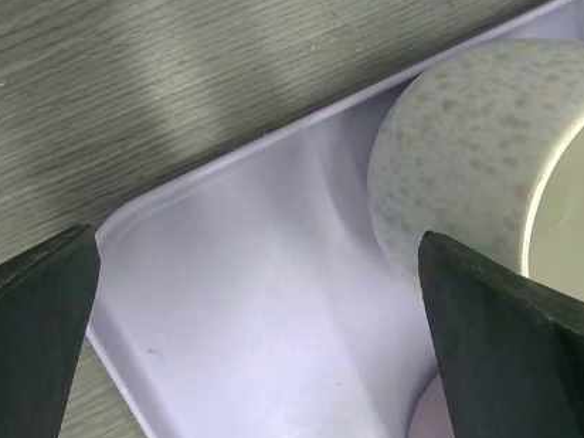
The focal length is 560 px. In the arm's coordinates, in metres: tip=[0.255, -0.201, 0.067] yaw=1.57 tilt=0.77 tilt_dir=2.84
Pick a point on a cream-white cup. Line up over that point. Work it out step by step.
Cream-white cup: at (509, 156)
Going straight down, the gripper lands at: (217, 203)
Gap right in the image: about 0.057 m
Gap up in the image: about 0.025 m
Image right, in the arm's axes = (cos(yaw), sin(yaw)) = (cos(1.57), sin(1.57)) = (0.001, 1.000)
Image up, in the arm's axes = (-sin(yaw), cos(yaw)) = (-1.000, 0.001)
Move = gap right * image right + gap up * image up = 0.057 * (0.001, 1.000) + 0.025 * (-1.000, 0.001) = (-0.025, 0.057) m
New position = tip + move = (0.255, -0.201) + (-0.025, 0.057) = (0.230, -0.144) m
Length of the move = sqrt((-0.025)^2 + 0.057^2) = 0.062 m
Lined up to begin with (within 0.02 m)? 0.062 >= 0.02, so no
